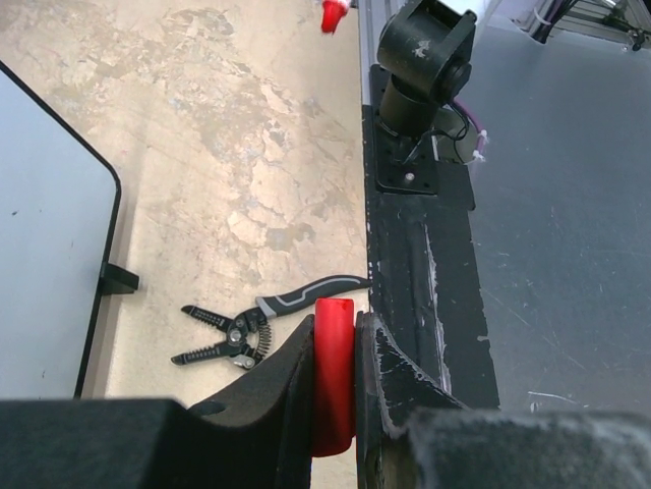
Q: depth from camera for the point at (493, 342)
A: 15.3 in.
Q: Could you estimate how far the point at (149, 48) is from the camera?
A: Somewhere near 20.3 in.
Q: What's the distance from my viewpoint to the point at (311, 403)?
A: 3.1 in from the camera.
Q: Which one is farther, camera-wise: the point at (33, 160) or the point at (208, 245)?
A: Looks like the point at (208, 245).
